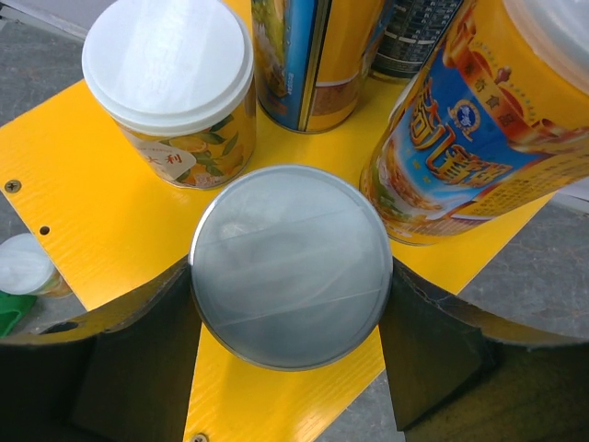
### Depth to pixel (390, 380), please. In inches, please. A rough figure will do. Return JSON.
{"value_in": 5}

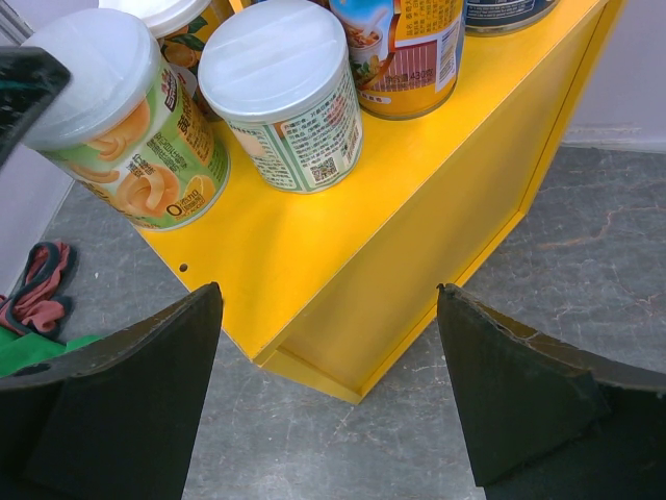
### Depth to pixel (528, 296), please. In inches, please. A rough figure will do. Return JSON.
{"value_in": 20}

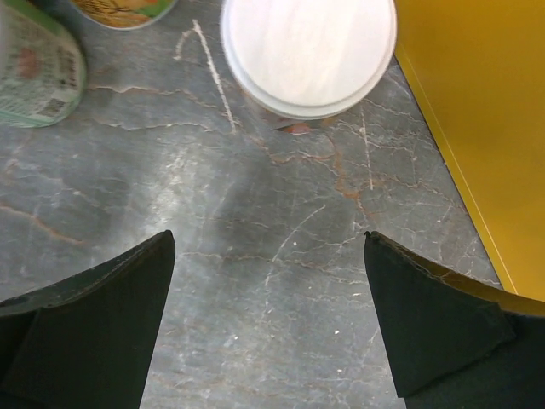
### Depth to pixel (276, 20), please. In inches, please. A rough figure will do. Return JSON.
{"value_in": 5}

